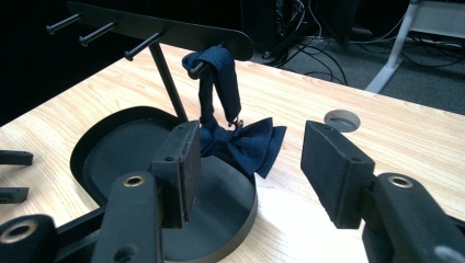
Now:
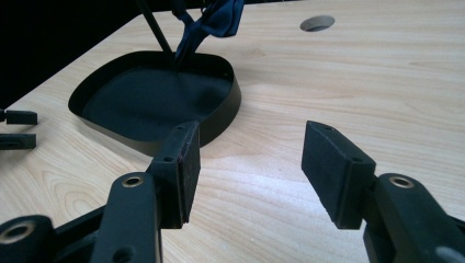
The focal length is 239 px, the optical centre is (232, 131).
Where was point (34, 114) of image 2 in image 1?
[30, 155]
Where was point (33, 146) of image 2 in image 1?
[23, 199]
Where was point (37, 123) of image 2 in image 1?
[31, 164]
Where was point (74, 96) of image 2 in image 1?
[76, 149]
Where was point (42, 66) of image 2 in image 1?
[44, 76]
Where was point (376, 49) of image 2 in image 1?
hidden
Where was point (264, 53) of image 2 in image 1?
[285, 145]
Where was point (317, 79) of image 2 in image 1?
hidden
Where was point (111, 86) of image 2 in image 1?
[117, 136]
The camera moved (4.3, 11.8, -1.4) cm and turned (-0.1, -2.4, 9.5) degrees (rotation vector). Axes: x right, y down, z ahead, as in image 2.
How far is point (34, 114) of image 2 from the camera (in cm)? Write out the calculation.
Same point in image 1: (30, 155)
Lens distortion: small
Corrected for the turn = (30, 155) rotated by (0.1, 2.4, -9.5) degrees = (53, 185)
Parallax in y = 185 − 114 = 71 px
Pixels from centre = 185 − 131 = 54 px
Depth = (focal length × move down − pixels from centre × move ahead) / parallax = (239 × 11.8 − 54 × (-1.4)) / 71 = (2820.2 − (-75.6)) / 71 = 2895.8 / 71 = 40.8 cm
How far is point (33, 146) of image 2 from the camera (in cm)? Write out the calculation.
Same point in image 1: (23, 199)
Lens distortion: small
Corrected for the turn = (23, 199) rotated by (0.1, 2.4, -9.5) degrees = (53, 228)
Parallax in y = 228 − 146 = 82 px
Pixels from centre = 228 − 131 = 97 px
Depth = (focal length × move down − pixels from centre × move ahead) / parallax = (239 × 11.8 − 97 × (-1.4)) / 82 = (2820.2 − (-135.8)) / 82 = 2956 / 82 = 36.0 cm
